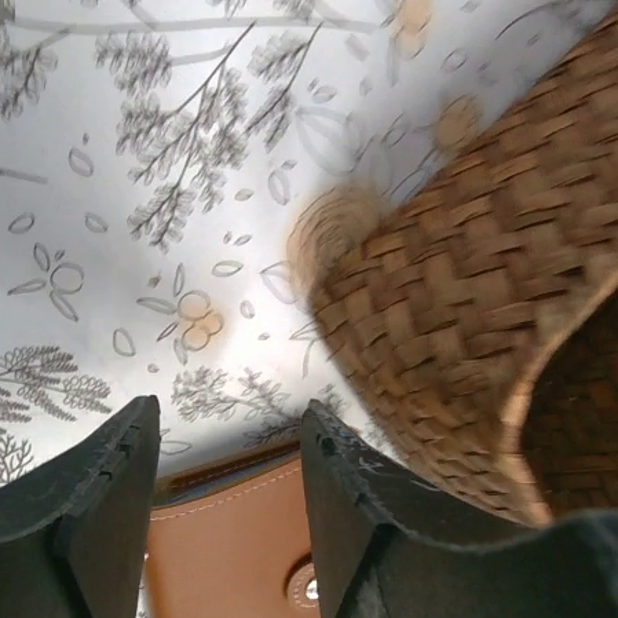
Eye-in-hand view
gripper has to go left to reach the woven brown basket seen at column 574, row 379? Nope.
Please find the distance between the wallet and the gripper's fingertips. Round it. 7 cm.
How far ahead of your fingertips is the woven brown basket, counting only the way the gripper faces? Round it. 6 cm.
